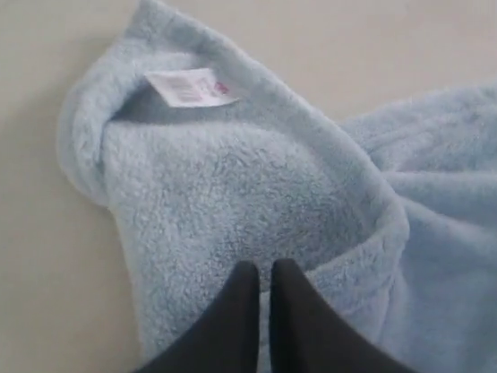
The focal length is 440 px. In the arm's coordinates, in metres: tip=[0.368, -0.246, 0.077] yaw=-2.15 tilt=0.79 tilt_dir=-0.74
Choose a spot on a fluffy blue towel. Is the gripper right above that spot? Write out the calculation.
Fluffy blue towel: at (257, 178)
Spot straight below the gripper: (235, 343)
Gap right in the image ~ 0.005 m
Gap up in the image ~ 0.070 m
Image right, in the arm's axes = (cos(yaw), sin(yaw)) = (cos(-2.15), sin(-2.15)) = (-0.547, -0.837)
Image up, in the arm's axes = (-sin(yaw), cos(yaw)) = (0.837, -0.547)
Move = gap right * image right + gap up * image up = 0.005 * (-0.547, -0.837) + 0.070 * (0.837, -0.547) = (0.056, -0.042) m
Goal = tip + move = (0.368, -0.246) + (0.056, -0.042) = (0.424, -0.288) m
Distance to move = sqrt(0.056**2 + (-0.042)**2) = 0.070 m
Lined up (within 0.02 m)? 0.070 >= 0.02, so no
